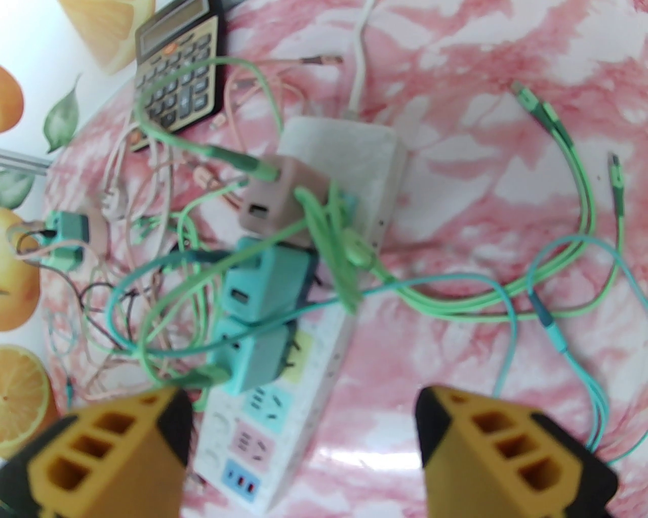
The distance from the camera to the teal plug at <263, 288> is 0.156 m.
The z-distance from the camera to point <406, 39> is 0.205 m.
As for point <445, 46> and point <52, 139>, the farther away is point <52, 139>.
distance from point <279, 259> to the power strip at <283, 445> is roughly 0.130 m
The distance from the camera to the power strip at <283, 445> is 0.193 m.
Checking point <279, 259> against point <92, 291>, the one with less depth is point <279, 259>.
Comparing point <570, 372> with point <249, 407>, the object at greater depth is point <249, 407>.
